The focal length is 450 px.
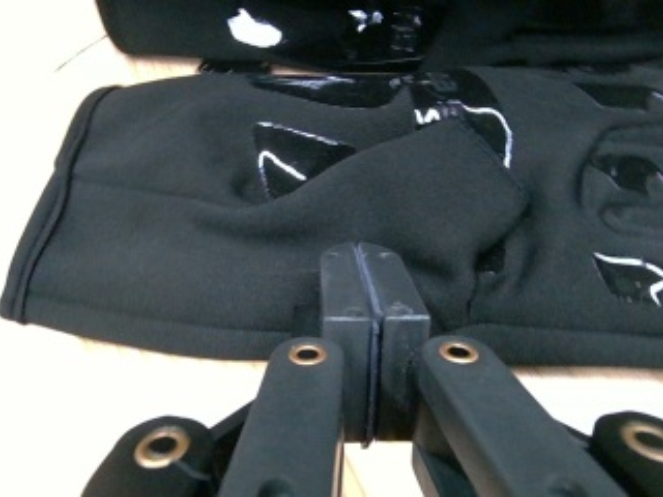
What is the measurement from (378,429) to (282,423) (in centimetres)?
3.0

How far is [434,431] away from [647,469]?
0.027 metres

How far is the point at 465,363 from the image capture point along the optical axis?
0.068 metres

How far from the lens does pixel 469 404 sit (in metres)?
0.059

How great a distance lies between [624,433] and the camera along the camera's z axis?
5.7 centimetres

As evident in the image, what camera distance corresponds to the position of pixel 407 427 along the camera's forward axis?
80 mm

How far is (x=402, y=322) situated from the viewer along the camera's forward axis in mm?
76

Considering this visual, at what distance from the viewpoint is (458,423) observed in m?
0.058

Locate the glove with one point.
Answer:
(419,166)

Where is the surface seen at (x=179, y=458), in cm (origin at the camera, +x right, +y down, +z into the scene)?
(-1.8, 2.6, 5.4)

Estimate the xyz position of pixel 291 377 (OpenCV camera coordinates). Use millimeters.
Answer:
(-6, 18, 64)

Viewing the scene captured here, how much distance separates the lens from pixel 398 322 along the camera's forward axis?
0.076 m

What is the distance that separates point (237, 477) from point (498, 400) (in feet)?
0.114

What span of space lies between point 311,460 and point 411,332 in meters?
0.033

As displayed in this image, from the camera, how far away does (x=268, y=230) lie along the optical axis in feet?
0.482
